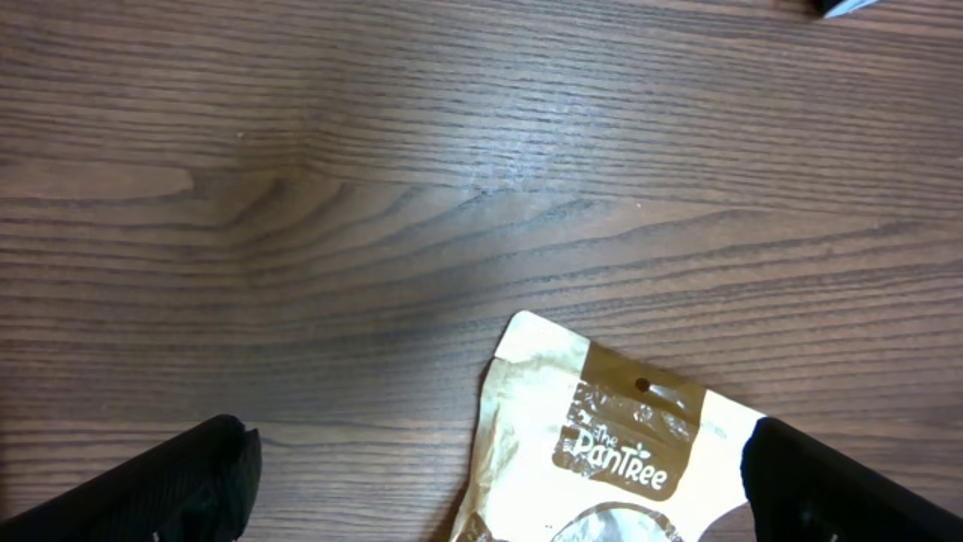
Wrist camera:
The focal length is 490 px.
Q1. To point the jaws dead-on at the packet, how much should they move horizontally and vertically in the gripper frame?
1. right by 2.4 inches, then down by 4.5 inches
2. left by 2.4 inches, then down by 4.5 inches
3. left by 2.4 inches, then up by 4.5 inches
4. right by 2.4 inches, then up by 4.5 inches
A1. 1

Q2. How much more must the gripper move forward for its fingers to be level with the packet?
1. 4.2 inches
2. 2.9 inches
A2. 1

